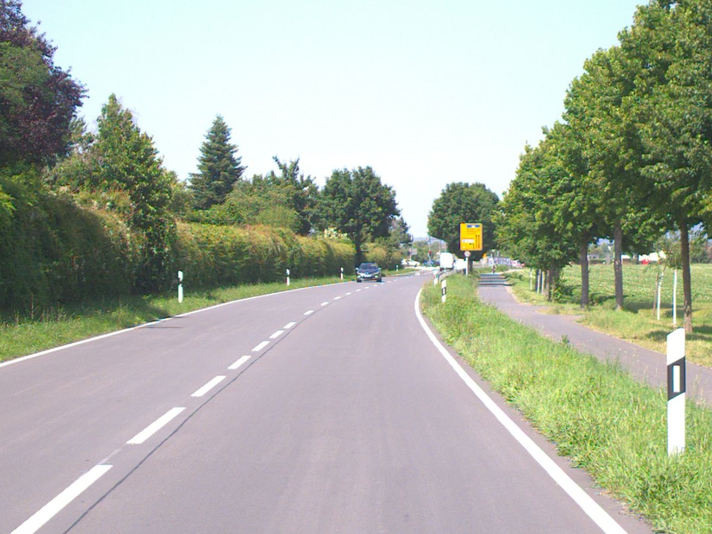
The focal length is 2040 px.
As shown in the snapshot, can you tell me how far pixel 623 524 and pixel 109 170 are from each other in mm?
57377

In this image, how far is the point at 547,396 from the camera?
21.2 m

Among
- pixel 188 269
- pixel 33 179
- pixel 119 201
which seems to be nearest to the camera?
pixel 33 179

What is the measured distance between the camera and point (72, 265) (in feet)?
161

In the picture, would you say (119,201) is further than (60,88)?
Yes

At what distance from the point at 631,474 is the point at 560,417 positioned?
5.12m

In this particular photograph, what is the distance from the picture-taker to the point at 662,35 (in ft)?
180

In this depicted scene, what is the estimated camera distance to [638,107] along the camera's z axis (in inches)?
2105

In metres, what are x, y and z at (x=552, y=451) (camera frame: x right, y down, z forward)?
(1.62, 1.52, 16.84)

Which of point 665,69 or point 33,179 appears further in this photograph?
point 665,69

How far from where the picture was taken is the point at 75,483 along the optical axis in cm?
1389

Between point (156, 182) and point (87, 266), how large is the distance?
18.3 m

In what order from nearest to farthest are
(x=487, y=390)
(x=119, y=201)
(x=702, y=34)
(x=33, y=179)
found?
(x=487, y=390)
(x=33, y=179)
(x=702, y=34)
(x=119, y=201)

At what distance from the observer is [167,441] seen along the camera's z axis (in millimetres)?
17274

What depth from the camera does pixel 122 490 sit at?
13.5m

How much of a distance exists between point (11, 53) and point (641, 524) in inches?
1471

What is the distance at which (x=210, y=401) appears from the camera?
72.7 ft

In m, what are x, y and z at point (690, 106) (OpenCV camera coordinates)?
(7.78, -3.72, 47.44)

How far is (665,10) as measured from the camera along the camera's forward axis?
54939mm

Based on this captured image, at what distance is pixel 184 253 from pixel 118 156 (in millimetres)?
6605

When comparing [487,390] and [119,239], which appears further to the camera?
[119,239]

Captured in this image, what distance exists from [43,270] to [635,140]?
699 inches

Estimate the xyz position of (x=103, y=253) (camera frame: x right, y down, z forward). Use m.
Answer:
(-6.57, -0.34, 53.05)
